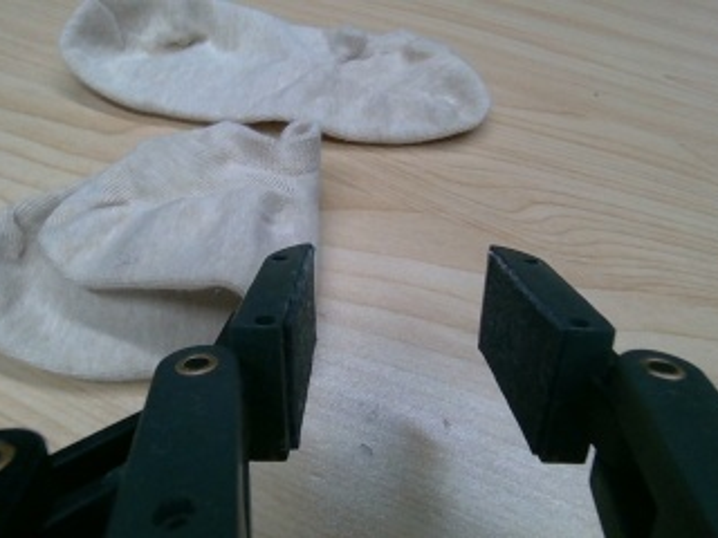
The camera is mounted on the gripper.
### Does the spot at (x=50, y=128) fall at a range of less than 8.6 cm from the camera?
no

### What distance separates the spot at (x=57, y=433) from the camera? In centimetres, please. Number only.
11.8

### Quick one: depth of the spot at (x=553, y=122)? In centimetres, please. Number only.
21.8

